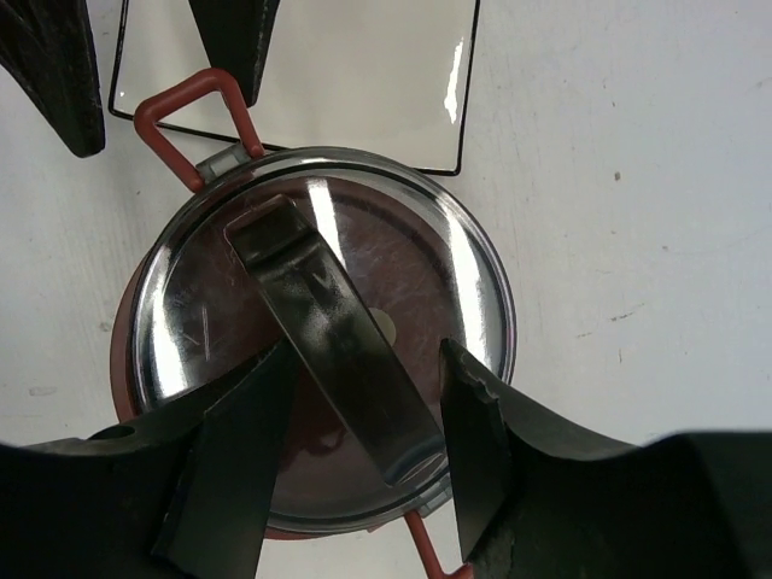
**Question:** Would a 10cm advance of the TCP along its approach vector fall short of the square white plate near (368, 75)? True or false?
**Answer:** true

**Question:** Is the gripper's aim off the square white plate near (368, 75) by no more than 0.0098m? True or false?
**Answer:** false

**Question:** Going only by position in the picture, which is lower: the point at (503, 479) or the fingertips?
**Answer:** the point at (503, 479)

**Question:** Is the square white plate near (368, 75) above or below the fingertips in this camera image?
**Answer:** above

